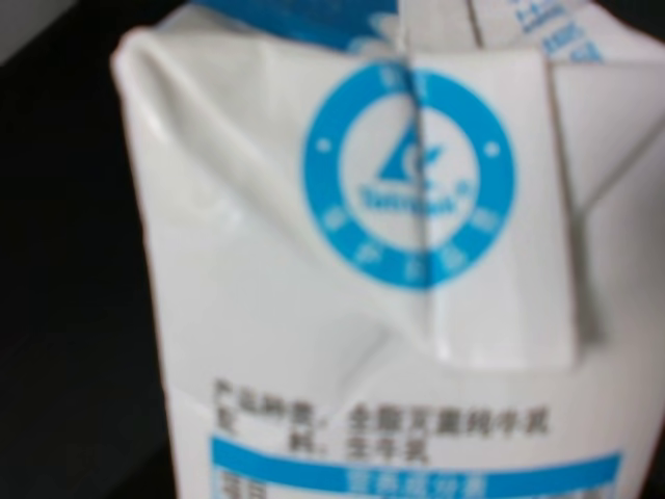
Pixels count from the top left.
> Range to the surface at <16, 464>?
In camera coordinates, the surface at <16, 464> has a depth of 40.2cm.
